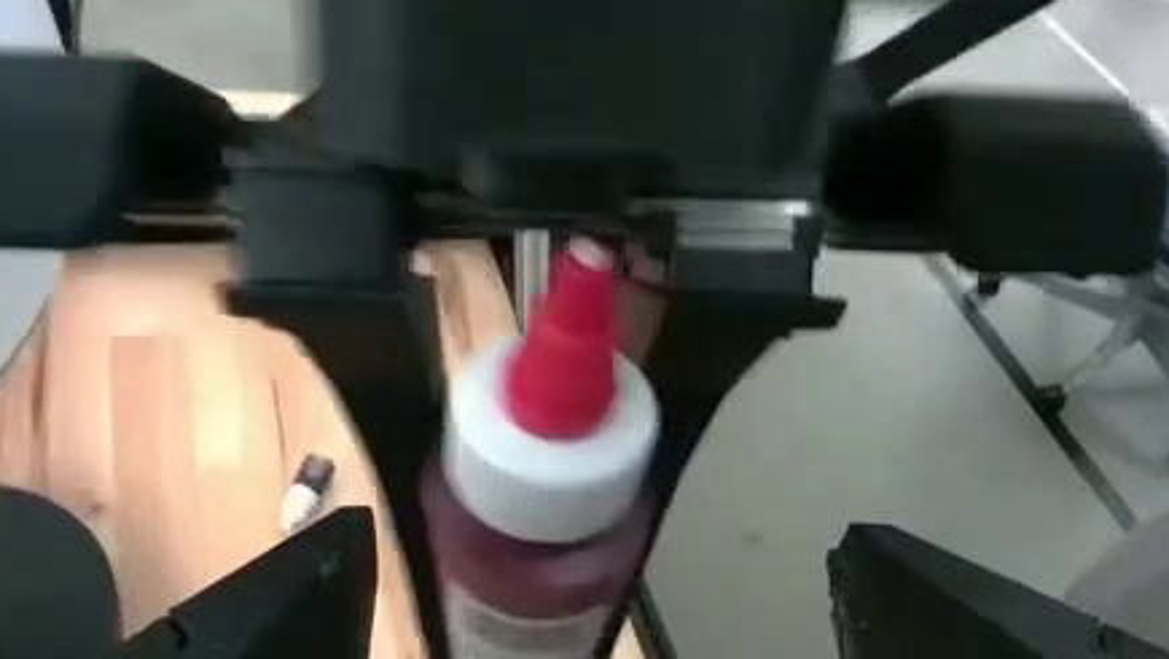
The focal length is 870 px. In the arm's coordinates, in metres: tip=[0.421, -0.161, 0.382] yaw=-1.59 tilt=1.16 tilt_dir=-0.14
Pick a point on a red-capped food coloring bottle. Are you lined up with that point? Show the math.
Red-capped food coloring bottle: pixel (536, 501)
Spot straight below the gripper: (564, 638)
Error right in the picture ≈ -0.010 m
Error up in the picture ≈ 0.006 m
Picture right, in the arm's axes = (cos(yaw), sin(yaw)) = (cos(-1.59), sin(-1.59)) = (-0.019, -1.000)
Picture up, in the arm's axes = (-sin(yaw), cos(yaw)) = (1.000, -0.019)
Move = error right × picture right + error up × picture up = -0.010 × (-0.019, -1.000) + 0.006 × (1.000, -0.019) = (0.006, 0.010) m
Target = tip + move = (0.421, -0.161) + (0.006, 0.010) = (0.427, -0.151) m
Distance to move = √(0.006² + 0.010²) = 0.012 m
Lined up (within 0.02 m)? 0.012 < 0.02, so yes
